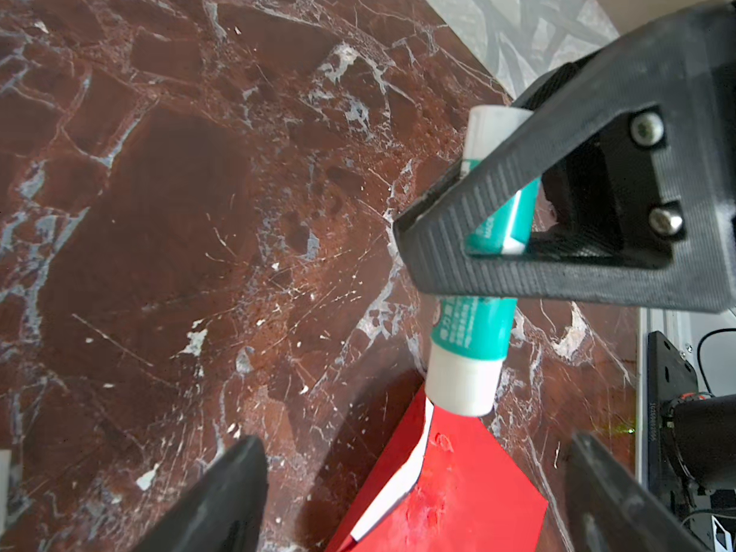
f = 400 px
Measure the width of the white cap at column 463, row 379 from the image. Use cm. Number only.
2.0

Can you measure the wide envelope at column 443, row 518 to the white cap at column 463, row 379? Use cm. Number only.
14.1

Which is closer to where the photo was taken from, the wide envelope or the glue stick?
glue stick

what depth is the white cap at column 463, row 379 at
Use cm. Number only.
11.3

